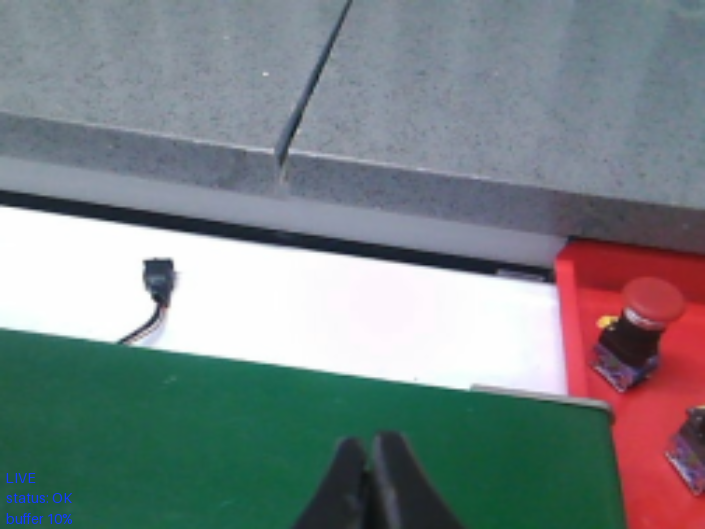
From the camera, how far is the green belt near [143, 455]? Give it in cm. 32.2
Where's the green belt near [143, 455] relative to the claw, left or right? left
